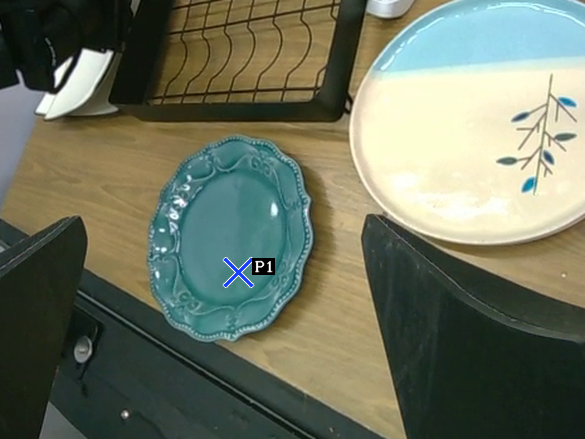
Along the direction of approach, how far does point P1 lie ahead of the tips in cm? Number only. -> 14.8
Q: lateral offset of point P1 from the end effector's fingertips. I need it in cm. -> right 0.4
